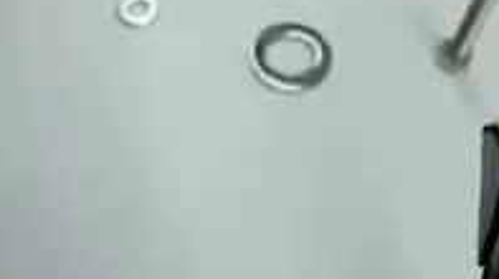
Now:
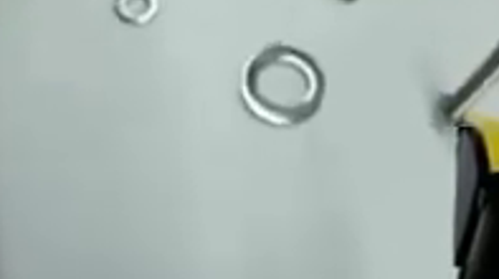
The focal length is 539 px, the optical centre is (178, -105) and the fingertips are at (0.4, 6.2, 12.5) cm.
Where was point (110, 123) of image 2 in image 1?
[129, 116]
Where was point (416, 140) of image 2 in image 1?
[423, 82]
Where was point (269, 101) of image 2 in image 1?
[280, 72]
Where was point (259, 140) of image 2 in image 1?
[275, 106]
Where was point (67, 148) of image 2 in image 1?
[90, 146]
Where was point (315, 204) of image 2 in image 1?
[336, 160]
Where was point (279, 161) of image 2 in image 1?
[297, 123]
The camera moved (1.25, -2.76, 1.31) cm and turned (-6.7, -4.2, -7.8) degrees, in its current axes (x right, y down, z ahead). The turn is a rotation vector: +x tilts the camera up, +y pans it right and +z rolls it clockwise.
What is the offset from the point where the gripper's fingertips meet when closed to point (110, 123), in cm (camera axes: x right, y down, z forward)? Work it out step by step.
In image 1: (129, 116)
Lens distortion: significant, but it mostly cancels in the depth
Corrected for the turn = (129, 116) rotated by (6.7, 4.2, 7.8) degrees = (146, 39)
Disparity in y = 39 - 123 = -84 px
Pixels from centre = 39 - (-105) = 144 px
Depth = (focal length * move down - pixels from centre * move ahead) / disparity = (539 * (-2.76) - 144 * 1.31) / (-84) = (-1487.64 - 188.64) / (-84) = -1676.28 / (-84) = 20.0 cm
Right of the camera ≈ -2.7 cm
Down from the camera ≈ 9.0 cm
From the fingertips = (right, down, depth) - fingertips = (-2.7, 9.0, 20.0) - (0.4, 6.2, 12.5) = (-3.1, 2.8, 7.5) cm
Between the fingers? no
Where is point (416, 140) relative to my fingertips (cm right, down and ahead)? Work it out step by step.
In image 1: (423, 82)
Lens distortion: too large to triangulate
Depth ≈ 18.8 cm
Right of the camera ≈ 9.7 cm
Down from the camera ≈ 10.0 cm
From the fingertips = (right, down, depth) - fingertips = (9.7, 10.0, 18.8) - (0.4, 6.2, 12.5) = (9.3, 3.8, 6.3) cm
Between the fingers? no
